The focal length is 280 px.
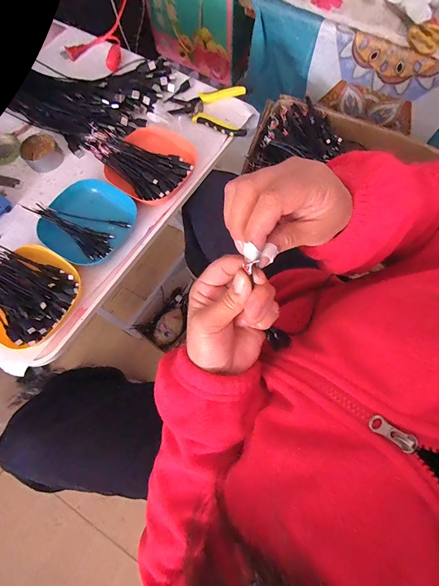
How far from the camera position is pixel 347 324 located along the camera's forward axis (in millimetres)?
240

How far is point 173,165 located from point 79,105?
8.84 inches

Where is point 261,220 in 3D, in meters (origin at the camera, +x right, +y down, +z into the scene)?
(0.028, -0.048, 0.189)

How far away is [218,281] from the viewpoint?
9.71 inches

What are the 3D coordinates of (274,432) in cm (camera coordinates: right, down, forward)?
(4.2, 10.7, 21.5)

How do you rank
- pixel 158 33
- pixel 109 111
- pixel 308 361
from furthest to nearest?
pixel 158 33 → pixel 109 111 → pixel 308 361

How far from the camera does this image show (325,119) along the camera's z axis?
0.630m

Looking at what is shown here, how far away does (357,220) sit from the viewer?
25.0 cm

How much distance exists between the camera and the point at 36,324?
386 millimetres

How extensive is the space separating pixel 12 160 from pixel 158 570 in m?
0.649

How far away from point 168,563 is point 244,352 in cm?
19.7

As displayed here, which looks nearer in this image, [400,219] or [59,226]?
[400,219]

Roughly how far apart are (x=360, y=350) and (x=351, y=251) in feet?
0.341

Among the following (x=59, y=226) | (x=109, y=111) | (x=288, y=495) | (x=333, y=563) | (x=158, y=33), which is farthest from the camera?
(x=158, y=33)

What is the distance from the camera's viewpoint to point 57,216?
448 mm

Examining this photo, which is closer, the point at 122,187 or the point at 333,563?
the point at 333,563

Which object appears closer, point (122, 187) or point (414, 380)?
point (414, 380)

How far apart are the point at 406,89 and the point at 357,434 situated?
731 millimetres

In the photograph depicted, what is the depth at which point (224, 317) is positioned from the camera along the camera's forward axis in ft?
0.749

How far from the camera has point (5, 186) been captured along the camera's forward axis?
500 millimetres

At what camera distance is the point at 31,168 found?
0.512 metres

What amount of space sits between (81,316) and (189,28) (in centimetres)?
95.3

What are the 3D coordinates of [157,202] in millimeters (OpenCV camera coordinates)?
(-100, -146, 455)
